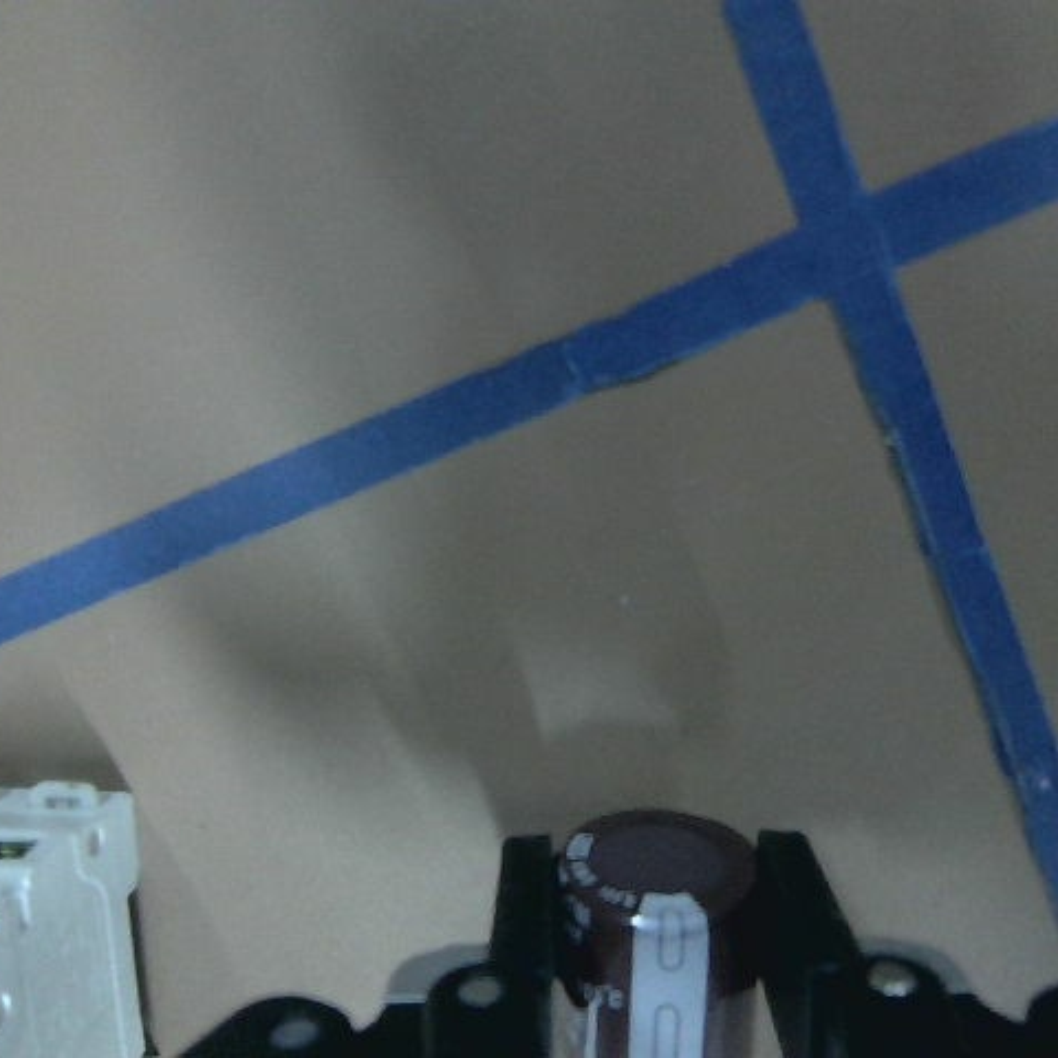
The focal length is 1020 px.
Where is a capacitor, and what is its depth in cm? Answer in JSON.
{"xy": [657, 882], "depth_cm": 13.9}
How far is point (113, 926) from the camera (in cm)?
16.7
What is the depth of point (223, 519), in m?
0.161
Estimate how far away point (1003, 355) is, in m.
0.149
